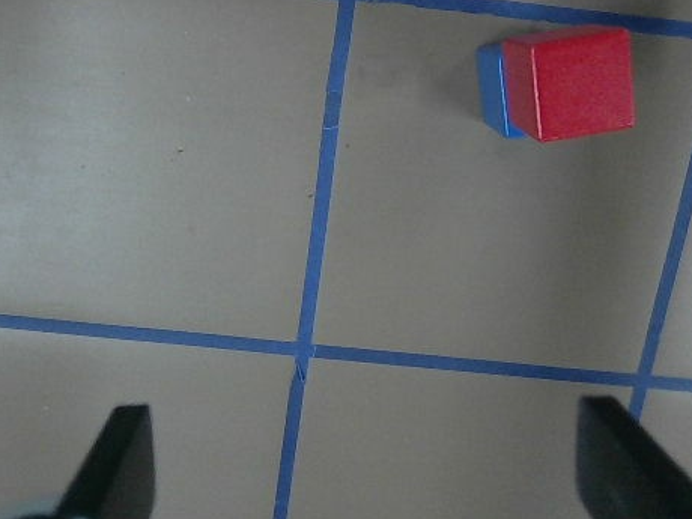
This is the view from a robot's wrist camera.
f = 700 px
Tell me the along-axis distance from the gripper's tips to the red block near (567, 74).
Close to 192 mm.
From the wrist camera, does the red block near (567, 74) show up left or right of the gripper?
Going by the photo, right.
